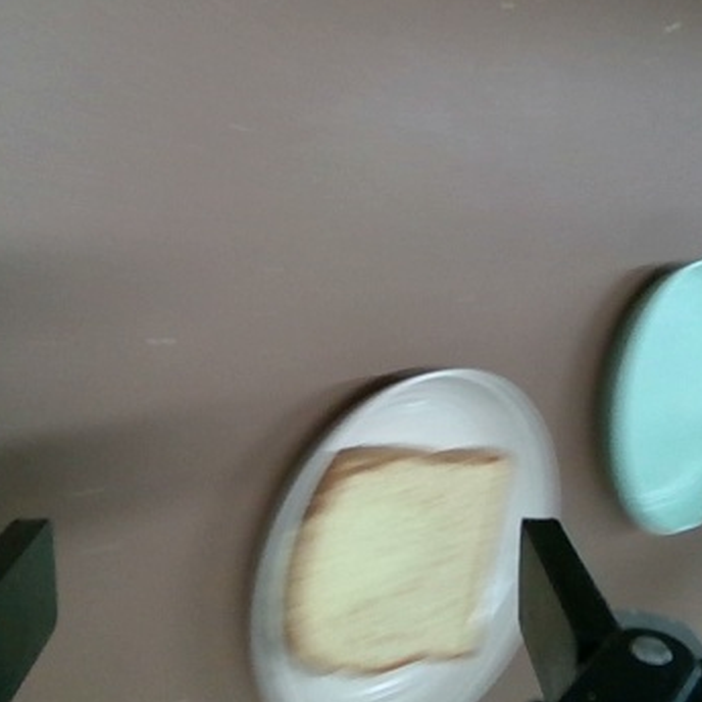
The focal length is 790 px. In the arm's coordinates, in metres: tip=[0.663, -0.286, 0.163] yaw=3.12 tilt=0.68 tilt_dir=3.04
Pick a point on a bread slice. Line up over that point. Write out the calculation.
Bread slice: at (398, 535)
Going straight down, the gripper lands at: (20, 354)
Offset right in the image: about 0.178 m
Offset up in the image: about -0.129 m
Image right, in the arm's axes = (cos(yaw), sin(yaw)) = (cos(3.12), sin(3.12)) = (-1.000, 0.022)
Image up, in the arm's axes = (-sin(yaw), cos(yaw)) = (-0.022, -1.000)
Move = offset right * image right + offset up * image up = 0.178 * (-1.000, 0.022) + (-0.129) * (-0.022, -1.000) = (-0.175, 0.133) m
Goal = tip + move = (0.663, -0.286) + (-0.175, 0.133) = (0.488, -0.153) m
Length of the move = sqrt((-0.175)^2 + 0.133^2) = 0.220 m
Lined up to begin with (within 0.02 m)? 0.220 >= 0.02, so no
